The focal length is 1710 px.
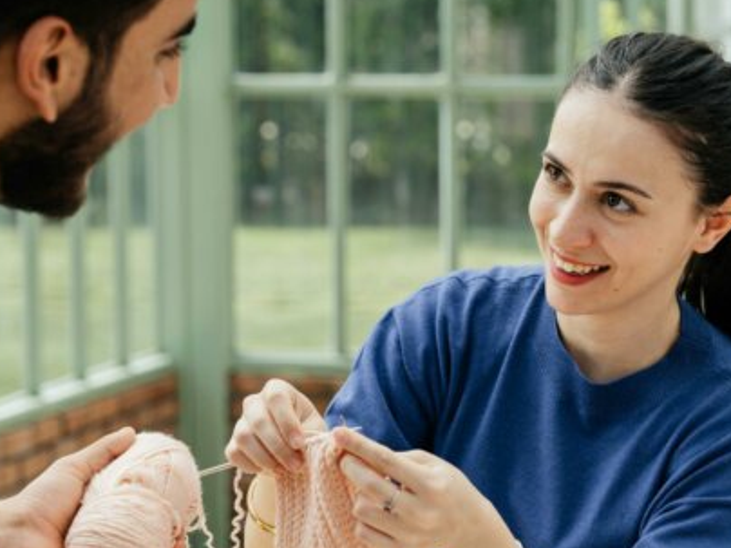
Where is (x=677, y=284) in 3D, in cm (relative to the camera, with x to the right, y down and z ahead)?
(39, 1, 214)

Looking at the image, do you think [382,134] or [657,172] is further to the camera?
[382,134]

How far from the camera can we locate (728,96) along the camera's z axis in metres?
2.06

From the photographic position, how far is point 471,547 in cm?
170

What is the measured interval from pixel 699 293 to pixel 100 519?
2.82 feet

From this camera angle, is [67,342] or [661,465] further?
[67,342]

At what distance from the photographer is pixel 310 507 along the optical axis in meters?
1.86

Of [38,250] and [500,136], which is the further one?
[500,136]

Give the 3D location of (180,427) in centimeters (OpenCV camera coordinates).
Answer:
(-62, 52, 584)

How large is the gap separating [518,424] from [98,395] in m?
3.42

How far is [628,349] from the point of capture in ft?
6.68

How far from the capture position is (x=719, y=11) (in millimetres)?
7734

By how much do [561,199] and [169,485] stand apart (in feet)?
1.95

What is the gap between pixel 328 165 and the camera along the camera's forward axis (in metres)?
5.87

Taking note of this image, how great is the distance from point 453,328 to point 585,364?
17 cm

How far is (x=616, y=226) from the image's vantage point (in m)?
2.01

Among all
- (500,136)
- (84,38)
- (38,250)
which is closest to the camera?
(84,38)

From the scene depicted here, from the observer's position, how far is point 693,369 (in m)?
2.01

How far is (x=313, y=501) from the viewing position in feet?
6.07

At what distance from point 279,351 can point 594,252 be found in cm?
397

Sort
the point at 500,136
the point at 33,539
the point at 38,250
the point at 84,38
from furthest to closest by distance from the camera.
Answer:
the point at 500,136 → the point at 38,250 → the point at 33,539 → the point at 84,38

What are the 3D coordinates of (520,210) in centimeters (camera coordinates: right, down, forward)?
(59, -24, 650)

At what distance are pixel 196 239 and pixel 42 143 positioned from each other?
448 cm
